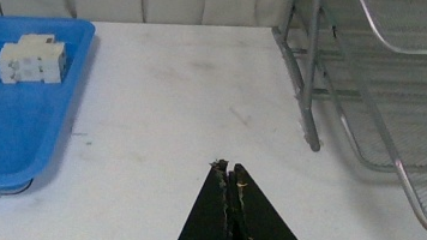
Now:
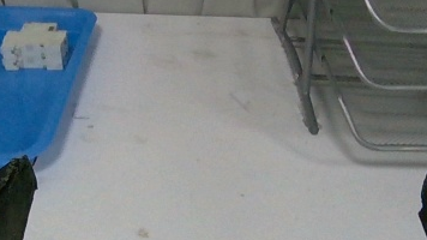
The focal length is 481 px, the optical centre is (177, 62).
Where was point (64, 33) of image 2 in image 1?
[62, 45]
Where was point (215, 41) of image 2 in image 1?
[215, 52]
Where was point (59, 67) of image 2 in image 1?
[57, 81]
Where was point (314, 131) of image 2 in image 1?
[316, 148]
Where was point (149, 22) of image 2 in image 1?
[148, 32]
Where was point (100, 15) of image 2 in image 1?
[98, 24]
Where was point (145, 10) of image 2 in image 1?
[144, 19]
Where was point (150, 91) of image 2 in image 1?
[149, 106]
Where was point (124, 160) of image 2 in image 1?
[122, 179]
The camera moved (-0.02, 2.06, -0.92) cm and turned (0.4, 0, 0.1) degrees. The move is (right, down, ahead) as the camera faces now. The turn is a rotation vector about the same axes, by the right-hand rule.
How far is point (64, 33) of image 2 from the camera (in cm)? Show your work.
Same point in image 1: (62, 45)
Lens distortion: small
Without the rotation = (62, 45) rotated by (-0.4, 0, -0.1) degrees = (62, 49)
Shift in y = 49 - 33 = 16 px
Pixels from centre = 49 - 62 = -13 px
Depth = (focal length × move down - pixels from centre × move ahead) / shift = (481 × 2.06 - (-13) × (-0.92)) / 16 = (990.86 - 11.96) / 16 = 978.9 / 16 = 61.2 cm
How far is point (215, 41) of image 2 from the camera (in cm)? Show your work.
Same point in image 1: (215, 52)
Lens distortion: small
Without the rotation = (215, 52) rotated by (-0.4, 0, -0.1) degrees = (215, 55)
Shift in y = 55 - 41 = 14 px
Pixels from centre = 55 - 62 = -7 px
Depth = (focal length × move down - pixels from centre × move ahead) / shift = (481 × 2.06 - (-7) × (-0.92)) / 14 = (990.86 - 6.44) / 14 = 984.42 / 14 = 70.3 cm
